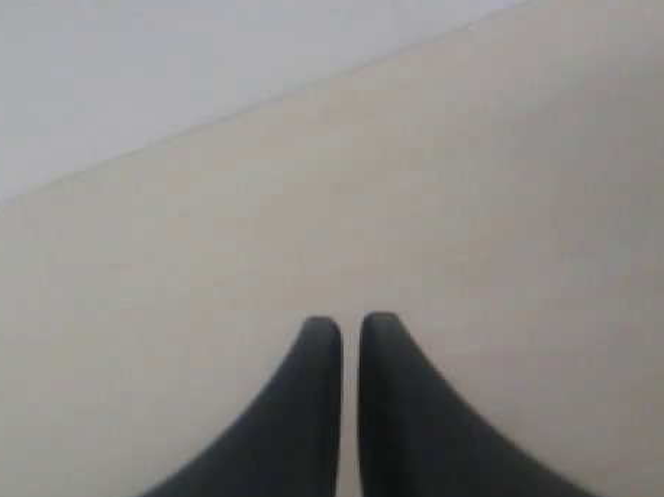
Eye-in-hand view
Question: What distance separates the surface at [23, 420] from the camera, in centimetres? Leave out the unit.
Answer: 46.6

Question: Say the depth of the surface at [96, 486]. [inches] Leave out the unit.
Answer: 15.5

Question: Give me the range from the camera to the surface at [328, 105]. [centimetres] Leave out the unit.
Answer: 64.9

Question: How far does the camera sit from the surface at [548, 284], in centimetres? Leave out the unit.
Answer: 37.1

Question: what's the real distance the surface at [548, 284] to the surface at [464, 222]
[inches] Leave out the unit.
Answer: 3.1

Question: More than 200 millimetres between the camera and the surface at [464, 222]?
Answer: yes

